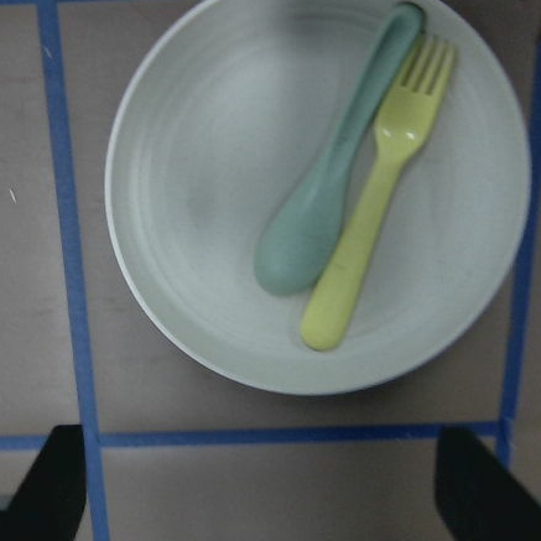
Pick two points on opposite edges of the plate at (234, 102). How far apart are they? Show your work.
Real size ≈ 20.4 cm
Edge pixels: (105, 180), (529, 180)
Apparent size = 529 - 105 = 424 px
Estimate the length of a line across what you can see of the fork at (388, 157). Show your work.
Real size ≈ 16.4 cm
Edge pixels: (309, 345), (439, 40)
Apparent size = √((439 - 309)² + (345 - 40)²) = 332 px
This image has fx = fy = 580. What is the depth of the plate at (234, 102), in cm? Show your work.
Depth = focal length · real size / apparent size = 580 · 20.4 / 424 = 27.9 cm
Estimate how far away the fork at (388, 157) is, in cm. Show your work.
Depth = focal length · real size / apparent size = 580 · 16.4 / 332 = 28.7 cm
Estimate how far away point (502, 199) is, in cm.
29.1
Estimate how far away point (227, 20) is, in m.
0.272
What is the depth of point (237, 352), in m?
0.325
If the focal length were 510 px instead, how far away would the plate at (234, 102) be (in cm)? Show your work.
Depth = focal length · real size / apparent size = 510 · 20.4 / 424 = 24.5 cm
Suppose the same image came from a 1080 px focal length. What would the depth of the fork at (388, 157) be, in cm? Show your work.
Depth = focal length · real size / apparent size = 1080 · 16.4 / 332 = 53.3 cm
